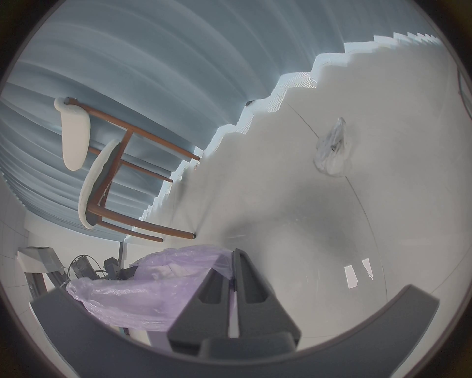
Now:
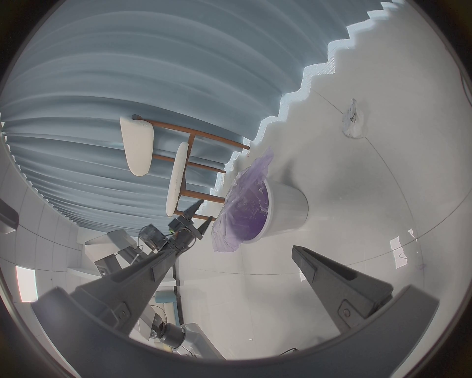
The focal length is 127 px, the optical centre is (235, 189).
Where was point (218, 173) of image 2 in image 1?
[164, 181]
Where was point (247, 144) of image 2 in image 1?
[198, 153]
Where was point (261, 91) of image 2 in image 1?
[221, 92]
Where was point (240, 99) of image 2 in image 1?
[192, 96]
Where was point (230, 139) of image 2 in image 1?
[176, 144]
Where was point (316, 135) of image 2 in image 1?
[277, 161]
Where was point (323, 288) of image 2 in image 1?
on the gripper
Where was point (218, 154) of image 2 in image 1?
[164, 159]
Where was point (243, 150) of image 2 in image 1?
[192, 160]
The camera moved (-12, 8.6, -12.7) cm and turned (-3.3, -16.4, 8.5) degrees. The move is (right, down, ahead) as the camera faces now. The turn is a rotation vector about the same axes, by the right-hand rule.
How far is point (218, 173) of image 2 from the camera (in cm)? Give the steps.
In image 1: (164, 181)
Lens distortion: too large to triangulate
Depth ~ 114.4 cm
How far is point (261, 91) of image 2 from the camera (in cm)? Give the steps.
In image 1: (221, 92)
Lens distortion: too large to triangulate
Depth ~ 52.7 cm
